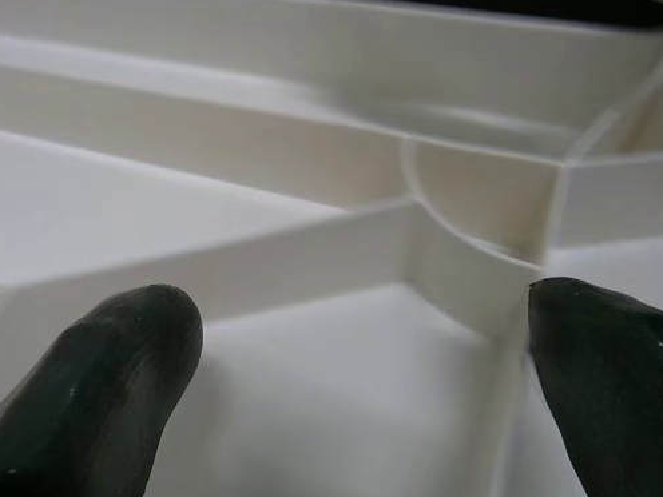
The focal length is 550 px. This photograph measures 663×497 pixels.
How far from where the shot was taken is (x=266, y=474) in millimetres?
112

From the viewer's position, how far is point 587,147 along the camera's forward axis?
153 mm

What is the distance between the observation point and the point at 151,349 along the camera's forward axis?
0.076 meters

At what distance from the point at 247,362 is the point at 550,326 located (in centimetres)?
7.1

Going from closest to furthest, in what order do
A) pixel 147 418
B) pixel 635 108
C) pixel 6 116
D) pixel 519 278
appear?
pixel 147 418 → pixel 519 278 → pixel 635 108 → pixel 6 116

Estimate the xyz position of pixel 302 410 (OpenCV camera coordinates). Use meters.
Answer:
(-0.006, 0.037, 0.122)

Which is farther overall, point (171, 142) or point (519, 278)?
point (171, 142)

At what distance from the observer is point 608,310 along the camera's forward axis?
0.255 ft

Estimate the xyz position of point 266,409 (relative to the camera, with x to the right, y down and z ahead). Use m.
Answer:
(-0.015, 0.037, 0.122)

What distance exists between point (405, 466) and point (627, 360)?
0.058 meters

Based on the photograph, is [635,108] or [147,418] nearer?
[147,418]

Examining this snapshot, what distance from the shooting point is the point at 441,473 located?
111 millimetres

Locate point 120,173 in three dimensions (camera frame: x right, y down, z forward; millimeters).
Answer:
(-72, -26, 183)

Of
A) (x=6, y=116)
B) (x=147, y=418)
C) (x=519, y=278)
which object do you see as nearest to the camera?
(x=147, y=418)

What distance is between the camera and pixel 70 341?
0.229 feet

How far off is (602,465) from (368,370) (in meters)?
0.062

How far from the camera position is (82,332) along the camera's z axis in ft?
0.235

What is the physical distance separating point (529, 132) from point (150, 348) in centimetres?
13.9

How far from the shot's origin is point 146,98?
0.583 feet

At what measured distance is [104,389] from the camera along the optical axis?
63 mm

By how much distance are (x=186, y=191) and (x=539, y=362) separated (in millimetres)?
122

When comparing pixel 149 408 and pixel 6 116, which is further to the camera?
pixel 6 116

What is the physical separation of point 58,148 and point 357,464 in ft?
0.505
